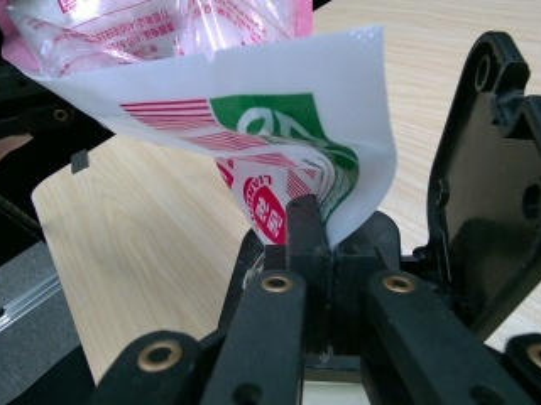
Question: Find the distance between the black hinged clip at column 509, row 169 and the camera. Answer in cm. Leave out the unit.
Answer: 8.1

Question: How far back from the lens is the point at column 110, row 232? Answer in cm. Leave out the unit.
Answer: 35.4

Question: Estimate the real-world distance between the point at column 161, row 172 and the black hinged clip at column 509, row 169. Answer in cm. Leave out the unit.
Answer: 35.9

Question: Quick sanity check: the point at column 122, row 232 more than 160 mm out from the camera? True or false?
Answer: true

